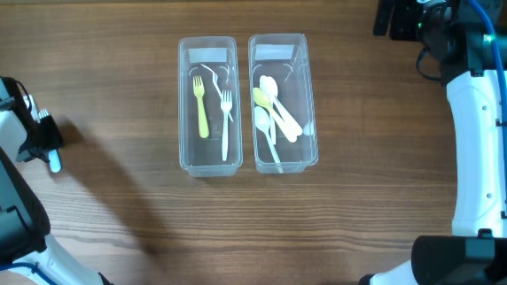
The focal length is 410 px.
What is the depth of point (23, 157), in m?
0.835
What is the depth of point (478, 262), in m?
0.400
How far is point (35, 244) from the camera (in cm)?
50.9
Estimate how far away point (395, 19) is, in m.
0.600
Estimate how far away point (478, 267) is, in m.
0.411
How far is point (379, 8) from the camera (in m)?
0.612
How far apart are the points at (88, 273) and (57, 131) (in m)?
0.334
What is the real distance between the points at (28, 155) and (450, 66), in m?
0.768
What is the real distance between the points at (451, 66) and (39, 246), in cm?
54.4
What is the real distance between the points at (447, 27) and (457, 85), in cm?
7.4
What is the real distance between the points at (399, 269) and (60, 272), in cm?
49.1
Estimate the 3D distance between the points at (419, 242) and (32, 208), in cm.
47.8
